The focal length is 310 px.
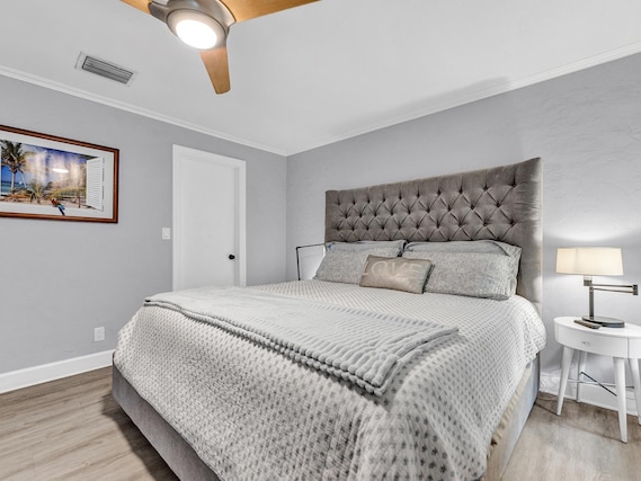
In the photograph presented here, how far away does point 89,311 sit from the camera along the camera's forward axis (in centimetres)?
253

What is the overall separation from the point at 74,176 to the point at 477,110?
329cm

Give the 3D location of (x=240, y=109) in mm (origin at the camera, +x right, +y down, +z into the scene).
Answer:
(-736, -1195, 2846)

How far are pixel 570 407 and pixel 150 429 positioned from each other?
7.99 ft

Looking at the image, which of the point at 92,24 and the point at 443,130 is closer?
the point at 92,24

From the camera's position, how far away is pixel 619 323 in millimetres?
1773

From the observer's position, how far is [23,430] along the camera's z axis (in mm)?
1688

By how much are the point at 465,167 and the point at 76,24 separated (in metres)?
2.80

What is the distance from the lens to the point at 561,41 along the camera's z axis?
192 centimetres

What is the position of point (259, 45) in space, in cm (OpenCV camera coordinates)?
(-38, -120, 192)

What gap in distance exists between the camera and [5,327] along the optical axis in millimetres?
2164

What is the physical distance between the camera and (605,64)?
206 cm

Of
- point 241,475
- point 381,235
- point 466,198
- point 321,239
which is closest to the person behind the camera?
point 241,475

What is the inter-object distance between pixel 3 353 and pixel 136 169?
1.67 meters

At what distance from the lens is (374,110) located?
2884 mm

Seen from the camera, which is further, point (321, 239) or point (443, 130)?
point (321, 239)

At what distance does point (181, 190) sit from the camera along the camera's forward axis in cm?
316

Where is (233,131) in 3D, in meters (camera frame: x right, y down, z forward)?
(-0.94, -1.18, 3.36)

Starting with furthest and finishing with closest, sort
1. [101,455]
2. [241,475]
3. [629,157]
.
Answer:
[629,157] → [101,455] → [241,475]

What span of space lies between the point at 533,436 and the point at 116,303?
122 inches

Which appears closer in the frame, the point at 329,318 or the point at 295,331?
the point at 295,331

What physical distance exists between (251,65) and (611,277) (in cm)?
273

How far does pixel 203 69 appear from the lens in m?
2.20
